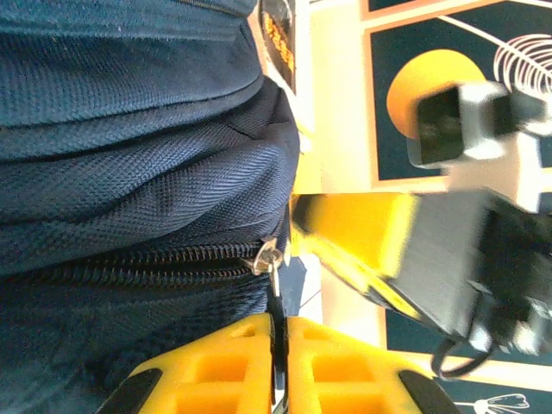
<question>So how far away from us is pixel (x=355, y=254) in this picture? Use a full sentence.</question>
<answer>The estimated depth of pixel (x=355, y=254) from the camera is 131 millimetres.</answer>
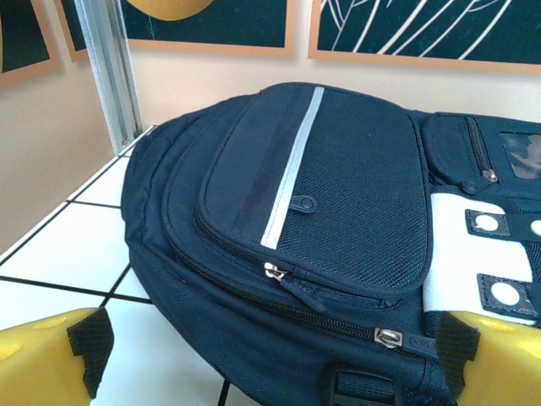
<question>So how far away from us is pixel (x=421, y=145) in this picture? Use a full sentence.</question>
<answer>The estimated depth of pixel (x=421, y=145) from the camera is 297 millimetres.</answer>
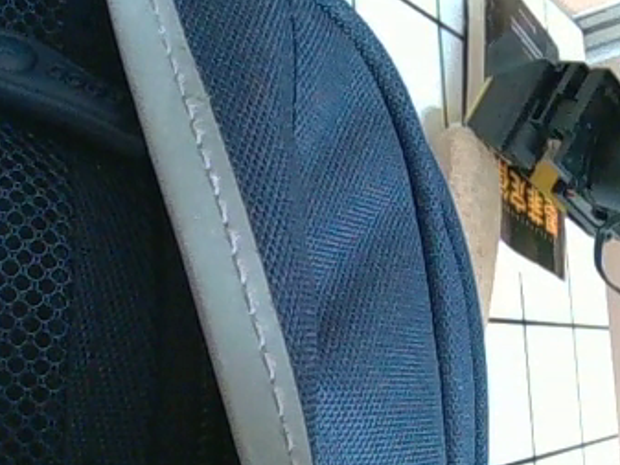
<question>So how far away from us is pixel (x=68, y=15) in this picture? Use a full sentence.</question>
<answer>The estimated depth of pixel (x=68, y=15) from the camera is 102 millimetres.</answer>
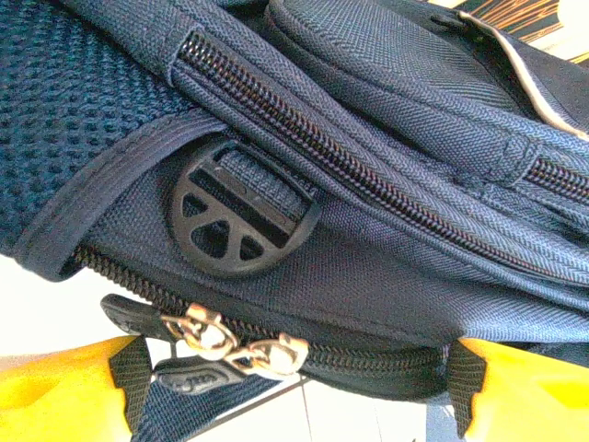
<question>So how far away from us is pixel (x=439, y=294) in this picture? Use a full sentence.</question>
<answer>The estimated depth of pixel (x=439, y=294) from the camera is 91 millimetres.</answer>
